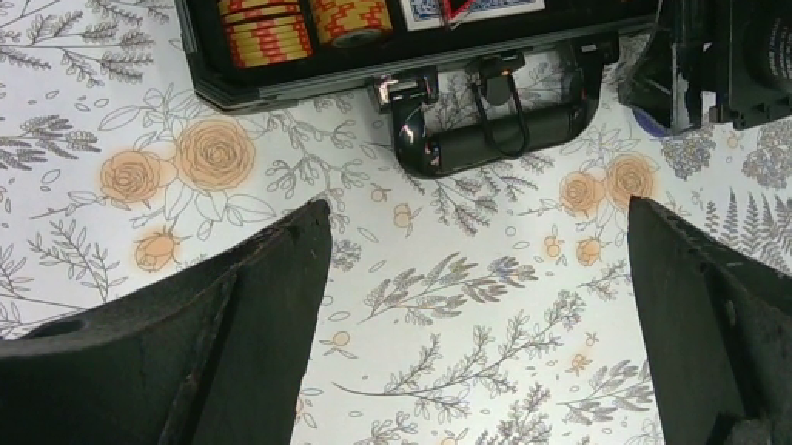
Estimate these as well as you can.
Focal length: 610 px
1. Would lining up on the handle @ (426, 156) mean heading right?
no
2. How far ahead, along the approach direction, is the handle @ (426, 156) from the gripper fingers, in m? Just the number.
0.131
